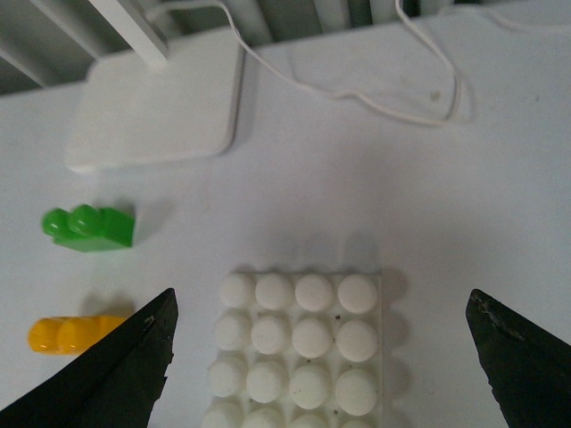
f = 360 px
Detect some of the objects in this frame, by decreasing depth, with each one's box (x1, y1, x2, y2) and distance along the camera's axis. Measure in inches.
white lamp base: [65, 29, 243, 173], 16.2 in
green toy block: [42, 204, 135, 252], 12.6 in

